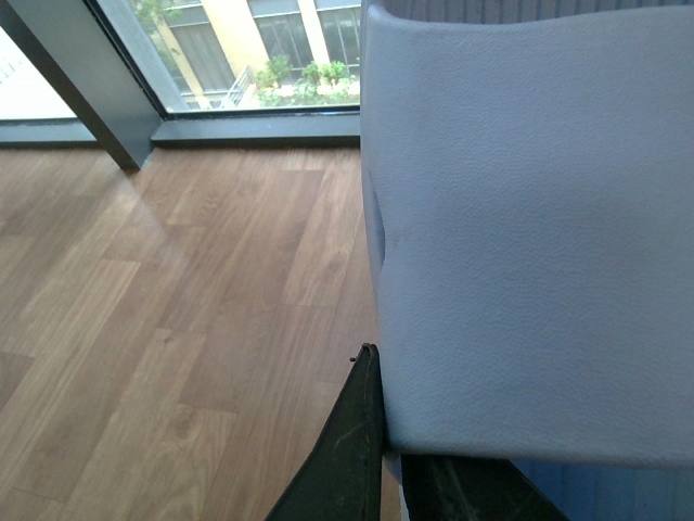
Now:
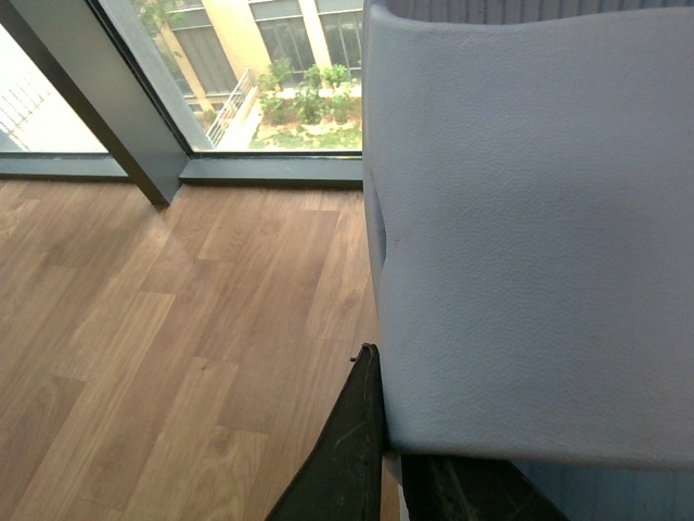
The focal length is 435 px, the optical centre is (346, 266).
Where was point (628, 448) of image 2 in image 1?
on the gripper
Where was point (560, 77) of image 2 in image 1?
moved
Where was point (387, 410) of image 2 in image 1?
on the gripper
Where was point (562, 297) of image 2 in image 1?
moved
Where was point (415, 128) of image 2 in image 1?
moved
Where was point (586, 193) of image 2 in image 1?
moved
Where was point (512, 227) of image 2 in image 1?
moved
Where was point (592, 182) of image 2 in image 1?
moved
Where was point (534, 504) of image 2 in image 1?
on the gripper
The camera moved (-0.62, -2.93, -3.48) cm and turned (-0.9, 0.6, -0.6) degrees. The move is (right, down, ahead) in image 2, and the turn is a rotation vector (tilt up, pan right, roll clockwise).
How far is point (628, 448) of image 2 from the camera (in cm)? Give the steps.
In image 1: it moves with the camera, so can't triangulate
Depth by eye: about 6.1 cm
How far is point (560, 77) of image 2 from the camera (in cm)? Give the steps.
In image 1: it moved, so can't triangulate
Depth by eye: about 6.9 cm
